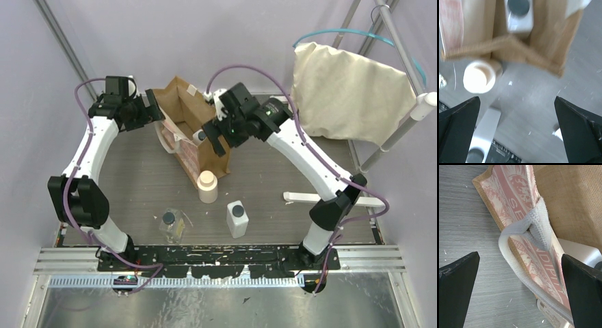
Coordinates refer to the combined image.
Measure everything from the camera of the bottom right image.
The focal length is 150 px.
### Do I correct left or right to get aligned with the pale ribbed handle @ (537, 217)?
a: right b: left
a

